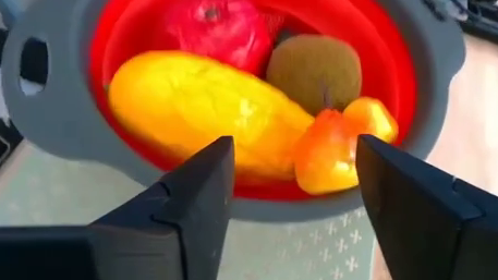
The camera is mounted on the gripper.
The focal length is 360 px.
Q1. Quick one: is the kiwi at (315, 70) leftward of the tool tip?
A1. No

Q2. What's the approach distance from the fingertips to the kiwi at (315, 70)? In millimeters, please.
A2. About 87 mm, forward only.

